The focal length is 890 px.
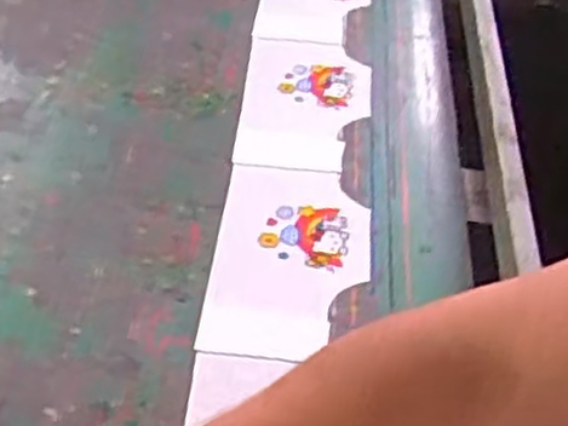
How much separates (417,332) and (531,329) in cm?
6.9

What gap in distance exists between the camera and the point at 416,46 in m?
1.038

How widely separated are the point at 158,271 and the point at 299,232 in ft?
0.443

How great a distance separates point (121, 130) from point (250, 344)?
303 mm

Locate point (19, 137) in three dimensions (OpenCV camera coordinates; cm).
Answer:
(-26.6, -7.6, 87.7)

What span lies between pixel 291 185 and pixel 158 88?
8.18 inches

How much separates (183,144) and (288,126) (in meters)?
0.115

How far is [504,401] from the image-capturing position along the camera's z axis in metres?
0.423

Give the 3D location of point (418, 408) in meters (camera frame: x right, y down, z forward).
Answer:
(0.066, 0.097, 0.447)

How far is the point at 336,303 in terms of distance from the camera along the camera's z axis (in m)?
0.752

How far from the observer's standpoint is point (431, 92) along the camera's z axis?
966 millimetres

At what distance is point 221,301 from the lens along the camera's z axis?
741 millimetres

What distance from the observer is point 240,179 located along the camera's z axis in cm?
85.2

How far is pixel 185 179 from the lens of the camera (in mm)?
843

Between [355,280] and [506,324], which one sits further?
[355,280]

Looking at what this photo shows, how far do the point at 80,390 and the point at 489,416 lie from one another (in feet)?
1.122

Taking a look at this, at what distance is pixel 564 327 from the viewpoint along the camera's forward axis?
15.65 inches

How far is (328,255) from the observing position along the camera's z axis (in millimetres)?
791

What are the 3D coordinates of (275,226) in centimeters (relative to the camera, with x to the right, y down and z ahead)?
(-0.8, 1.3, 81.0)
